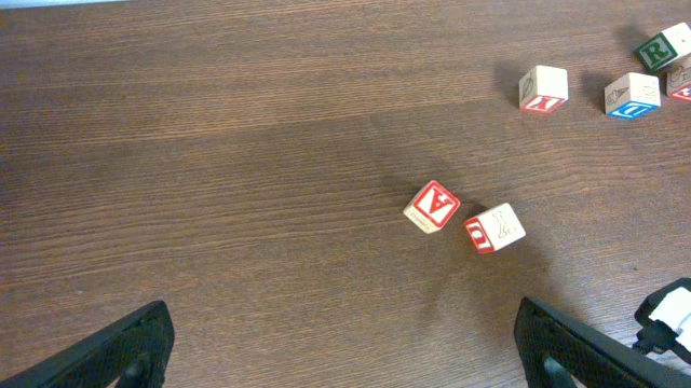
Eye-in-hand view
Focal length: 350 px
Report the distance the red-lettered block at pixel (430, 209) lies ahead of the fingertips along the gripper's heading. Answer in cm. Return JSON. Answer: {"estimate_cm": 17.5}
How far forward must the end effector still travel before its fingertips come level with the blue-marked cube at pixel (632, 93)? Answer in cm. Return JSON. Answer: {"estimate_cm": 26.3}
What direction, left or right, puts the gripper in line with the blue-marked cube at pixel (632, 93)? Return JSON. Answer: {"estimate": "right"}
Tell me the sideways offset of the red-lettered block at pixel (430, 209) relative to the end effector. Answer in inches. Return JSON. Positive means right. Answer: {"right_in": 2.6}
